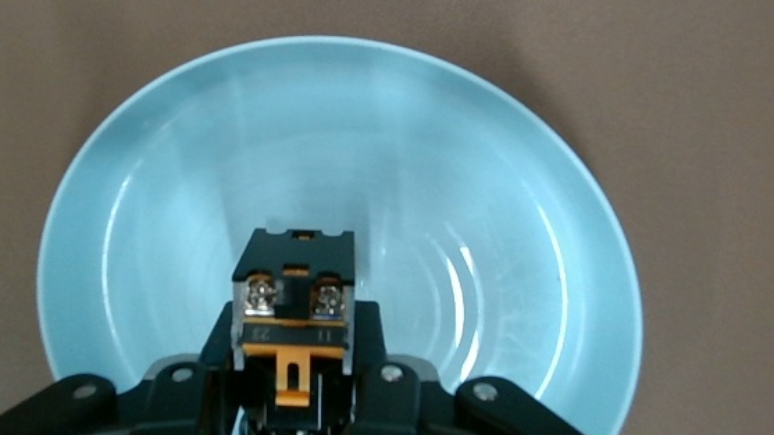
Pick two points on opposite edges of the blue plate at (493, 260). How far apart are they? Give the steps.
Physical size: about 16.7 cm
Edge pixels: (57, 193), (631, 260)
Size in the image = sqrt((631 - 57)^2 + (260 - 193)^2) = 578 px
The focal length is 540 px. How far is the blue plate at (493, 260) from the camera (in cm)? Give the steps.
Depth = focal length * physical size / size in the image = 540 * 16.7 / 578 = 15.6 cm
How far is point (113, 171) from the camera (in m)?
0.170
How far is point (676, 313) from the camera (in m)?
0.172
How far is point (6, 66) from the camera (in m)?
0.176
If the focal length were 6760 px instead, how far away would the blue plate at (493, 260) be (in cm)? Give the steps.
Depth = focal length * physical size / size in the image = 6760 * 16.7 / 578 = 195.3 cm
